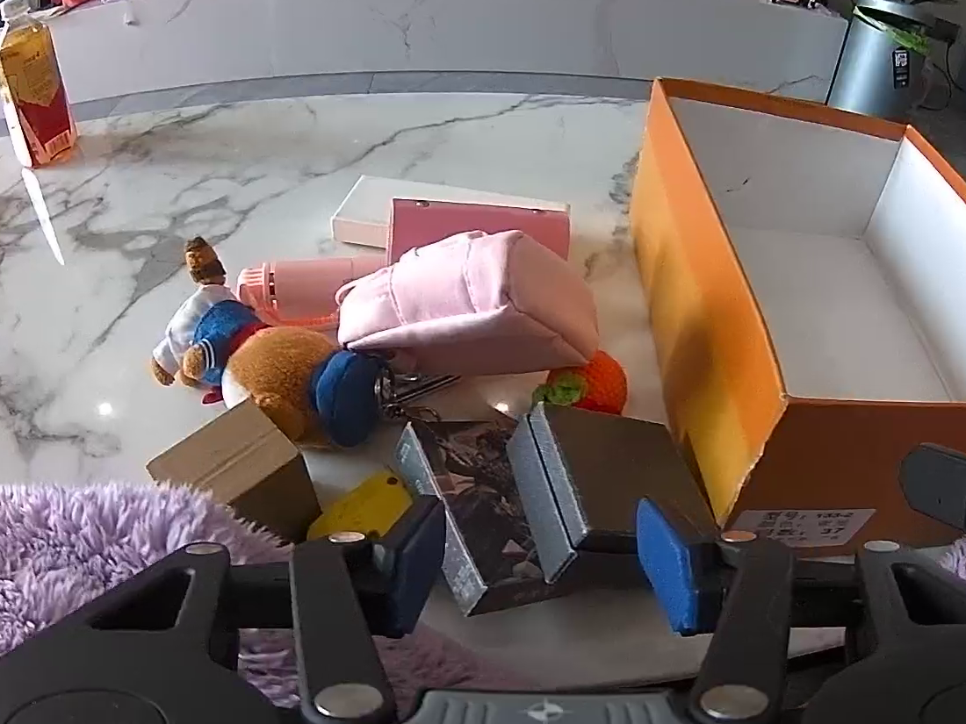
Operator: how big is the pink pouch located at (471, 304) lengthwise
A: 11.7 cm
B: 5.4 cm
Robot: A: 11.7 cm
Operator: What's the distance to the pink pouch located at (471, 304) from the camera position?
A: 25.5 cm
B: 12.9 cm
C: 6.5 cm
Robot: A: 25.5 cm
Operator: Which one is more in the foreground, the stuffed toy located at (310, 387) or the orange cardboard box?
A: the stuffed toy
B: the orange cardboard box
Robot: A: the stuffed toy
